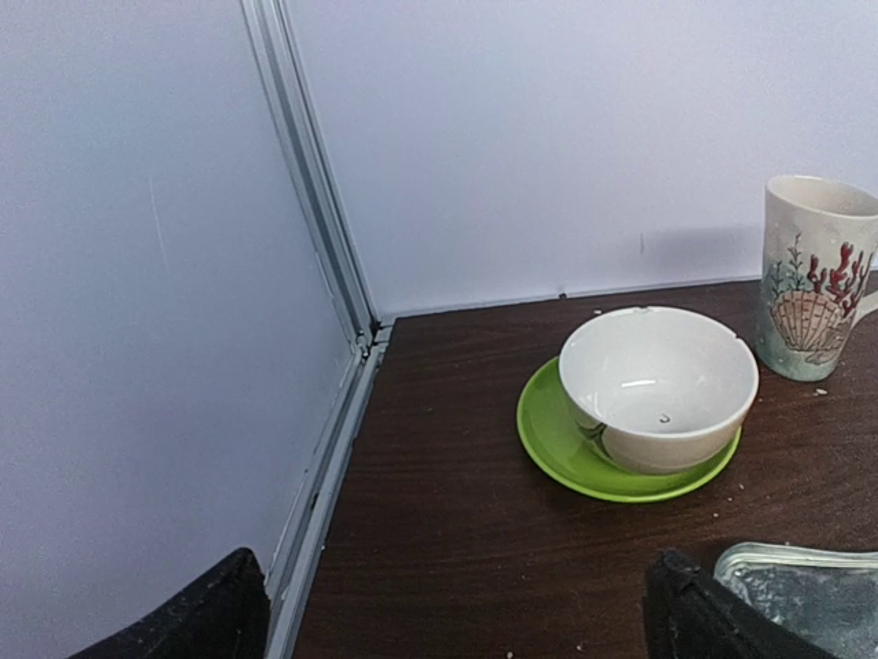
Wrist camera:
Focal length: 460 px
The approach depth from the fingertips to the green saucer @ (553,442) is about 171 mm.
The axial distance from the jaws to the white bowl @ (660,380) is 193 mm.
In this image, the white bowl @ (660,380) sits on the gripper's right.
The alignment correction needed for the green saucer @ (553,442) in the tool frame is 63 mm to the right and 89 mm down.
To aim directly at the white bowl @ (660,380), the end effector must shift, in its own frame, down.
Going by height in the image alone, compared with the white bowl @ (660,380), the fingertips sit lower.
